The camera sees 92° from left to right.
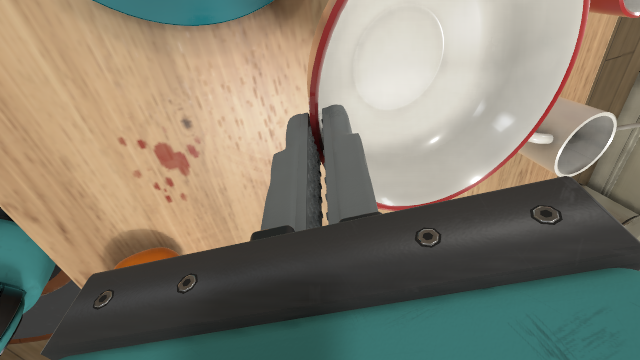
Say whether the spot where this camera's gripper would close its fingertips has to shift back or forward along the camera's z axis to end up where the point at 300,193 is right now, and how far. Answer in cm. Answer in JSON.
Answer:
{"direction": "back", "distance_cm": 5.0}

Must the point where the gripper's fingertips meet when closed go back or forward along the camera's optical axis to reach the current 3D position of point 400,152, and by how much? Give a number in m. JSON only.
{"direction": "forward", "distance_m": 0.061}

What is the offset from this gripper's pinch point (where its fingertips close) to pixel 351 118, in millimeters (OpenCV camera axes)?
(19, -13, 43)

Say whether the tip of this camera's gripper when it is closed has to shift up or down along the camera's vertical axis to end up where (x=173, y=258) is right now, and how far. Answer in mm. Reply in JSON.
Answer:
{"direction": "down", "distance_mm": 44}

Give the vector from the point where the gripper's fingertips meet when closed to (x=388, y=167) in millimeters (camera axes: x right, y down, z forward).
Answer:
(44, 17, 54)

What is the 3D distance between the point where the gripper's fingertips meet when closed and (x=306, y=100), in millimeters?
172

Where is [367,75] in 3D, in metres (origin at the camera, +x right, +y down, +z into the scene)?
(0.029, -0.063, 0.189)

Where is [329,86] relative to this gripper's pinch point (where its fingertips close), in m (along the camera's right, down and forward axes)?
(0.005, -0.027, 0.024)

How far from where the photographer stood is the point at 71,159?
272mm

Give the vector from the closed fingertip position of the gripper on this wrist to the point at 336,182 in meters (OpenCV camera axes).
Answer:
(0.005, 0.026, -0.052)

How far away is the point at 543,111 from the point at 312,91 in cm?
14.2

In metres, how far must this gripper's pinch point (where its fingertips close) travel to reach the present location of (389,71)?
0.073

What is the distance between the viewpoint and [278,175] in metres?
0.111

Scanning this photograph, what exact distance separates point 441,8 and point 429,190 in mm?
106

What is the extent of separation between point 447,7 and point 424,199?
11.1cm

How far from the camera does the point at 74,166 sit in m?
0.276

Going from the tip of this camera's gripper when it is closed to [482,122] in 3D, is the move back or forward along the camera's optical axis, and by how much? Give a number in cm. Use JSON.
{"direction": "forward", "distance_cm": 5.3}

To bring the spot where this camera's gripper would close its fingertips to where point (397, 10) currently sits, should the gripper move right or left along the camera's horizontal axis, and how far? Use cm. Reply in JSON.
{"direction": "right", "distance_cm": 4.3}

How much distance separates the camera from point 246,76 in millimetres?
282

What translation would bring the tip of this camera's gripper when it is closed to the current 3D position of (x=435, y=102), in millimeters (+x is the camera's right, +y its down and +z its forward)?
(78, -27, 60)
